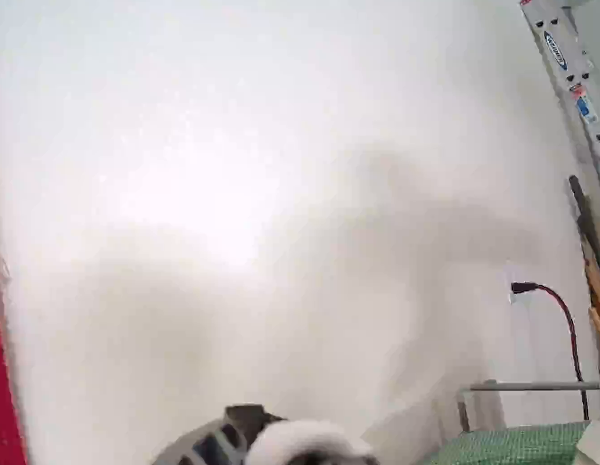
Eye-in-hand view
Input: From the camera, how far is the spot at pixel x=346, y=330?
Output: around 67.1 centimeters
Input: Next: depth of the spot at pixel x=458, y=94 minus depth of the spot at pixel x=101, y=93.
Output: around 72.6 centimeters
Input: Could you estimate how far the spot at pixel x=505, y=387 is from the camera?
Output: around 71.2 centimeters
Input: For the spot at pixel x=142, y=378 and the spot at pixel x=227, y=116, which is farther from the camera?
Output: the spot at pixel x=227, y=116
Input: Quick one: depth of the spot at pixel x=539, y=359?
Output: around 119.1 centimeters
